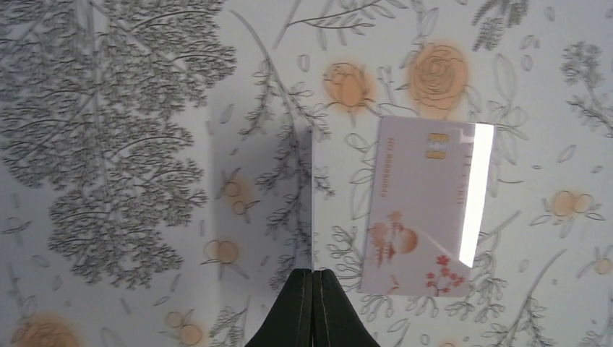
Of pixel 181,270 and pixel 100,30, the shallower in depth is pixel 100,30.
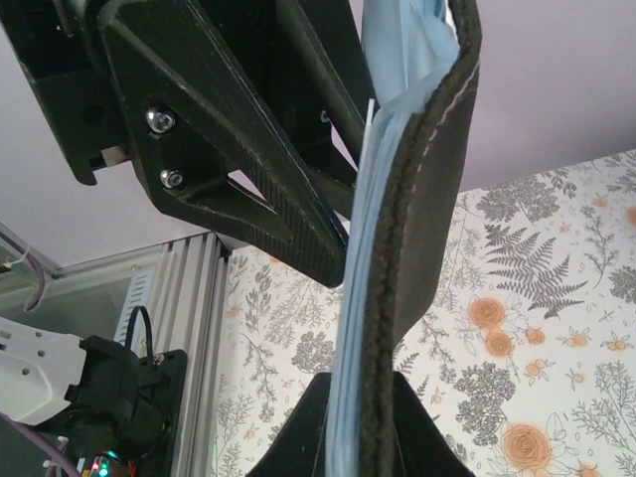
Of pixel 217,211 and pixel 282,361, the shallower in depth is pixel 217,211.
